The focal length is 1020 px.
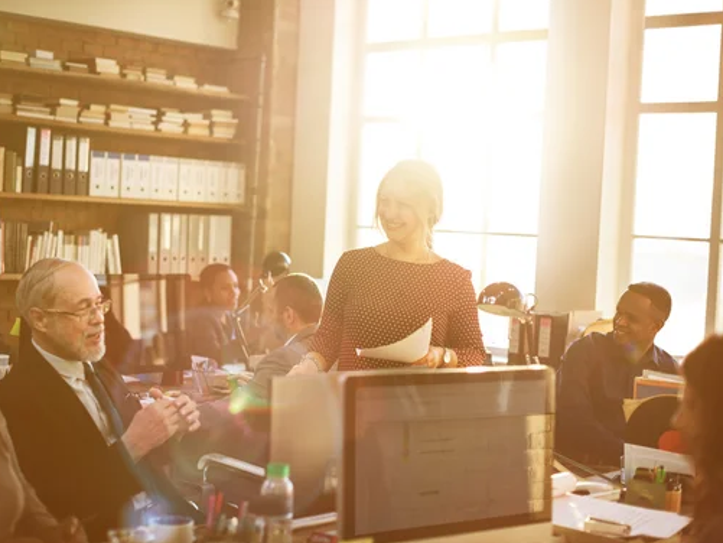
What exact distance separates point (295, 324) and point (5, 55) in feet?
10.4

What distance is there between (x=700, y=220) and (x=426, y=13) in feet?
7.66

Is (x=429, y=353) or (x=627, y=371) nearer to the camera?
(x=429, y=353)

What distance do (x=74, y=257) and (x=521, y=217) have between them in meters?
2.84

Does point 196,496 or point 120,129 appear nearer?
point 196,496

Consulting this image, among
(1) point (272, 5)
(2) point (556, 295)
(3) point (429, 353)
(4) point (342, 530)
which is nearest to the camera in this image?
(4) point (342, 530)

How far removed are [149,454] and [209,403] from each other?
694 millimetres

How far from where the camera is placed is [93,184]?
6.43m

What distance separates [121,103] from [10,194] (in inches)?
46.0

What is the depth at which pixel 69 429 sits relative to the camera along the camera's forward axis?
242cm

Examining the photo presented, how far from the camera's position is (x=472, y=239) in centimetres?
670

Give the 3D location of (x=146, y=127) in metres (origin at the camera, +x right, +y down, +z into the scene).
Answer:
(-1.41, -0.94, 6.66)

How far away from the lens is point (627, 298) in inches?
167

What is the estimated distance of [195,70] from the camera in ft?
23.8

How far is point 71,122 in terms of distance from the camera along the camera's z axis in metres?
6.26

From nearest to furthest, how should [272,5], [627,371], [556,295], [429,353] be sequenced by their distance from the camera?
[429,353] → [627,371] → [556,295] → [272,5]

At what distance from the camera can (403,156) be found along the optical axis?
705 cm

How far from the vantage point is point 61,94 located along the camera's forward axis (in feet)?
21.5

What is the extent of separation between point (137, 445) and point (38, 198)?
4049 mm

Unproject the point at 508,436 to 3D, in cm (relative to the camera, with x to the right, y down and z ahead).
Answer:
(28, 32, 198)

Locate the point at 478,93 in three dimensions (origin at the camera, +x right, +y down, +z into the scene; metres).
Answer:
(0.76, -1.16, 6.63)

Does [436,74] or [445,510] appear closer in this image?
[445,510]

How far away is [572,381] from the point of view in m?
4.12
